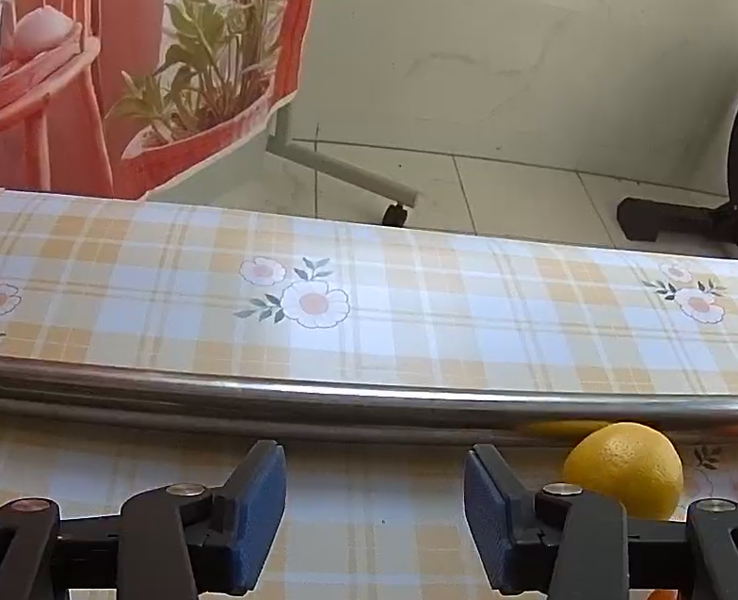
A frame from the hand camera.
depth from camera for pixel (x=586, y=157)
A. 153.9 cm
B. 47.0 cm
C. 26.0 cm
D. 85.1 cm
A

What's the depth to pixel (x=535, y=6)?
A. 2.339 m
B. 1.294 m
B

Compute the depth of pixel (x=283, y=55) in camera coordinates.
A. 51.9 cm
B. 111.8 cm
B

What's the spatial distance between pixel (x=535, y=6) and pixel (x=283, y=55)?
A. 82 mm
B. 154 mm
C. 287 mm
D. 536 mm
D

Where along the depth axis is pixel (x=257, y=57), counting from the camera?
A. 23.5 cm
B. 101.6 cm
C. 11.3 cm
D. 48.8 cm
B

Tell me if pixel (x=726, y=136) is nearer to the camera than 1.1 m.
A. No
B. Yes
A

